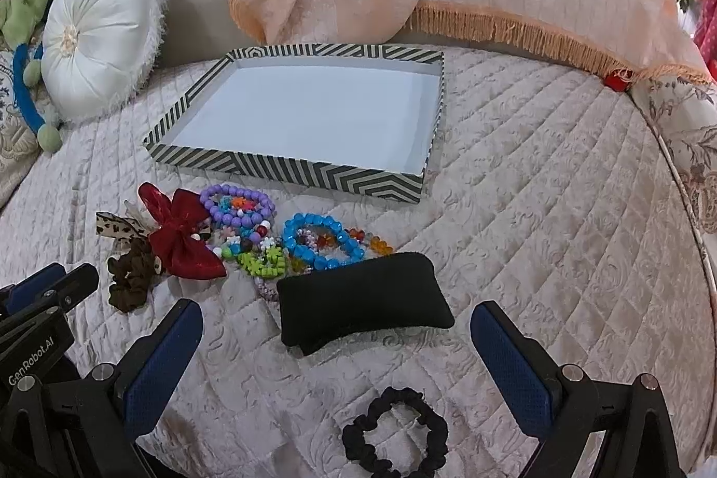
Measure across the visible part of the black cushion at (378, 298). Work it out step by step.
Actual span ≈ 10.2 cm
Edges: (280, 317), (439, 287)
Span in the image = √((439 − 280)² + (317 − 287)²) = 162 px
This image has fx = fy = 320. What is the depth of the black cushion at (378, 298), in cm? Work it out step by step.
Distance from the camera = focal length × actual span / span in the image = 320 × 10.2 / 162 = 20.1 cm
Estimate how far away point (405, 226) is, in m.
0.258
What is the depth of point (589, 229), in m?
0.222
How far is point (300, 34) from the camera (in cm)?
47.6
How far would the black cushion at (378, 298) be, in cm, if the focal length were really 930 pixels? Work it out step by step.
Distance from the camera = focal length × actual span / span in the image = 930 × 10.2 / 162 = 58.6 cm
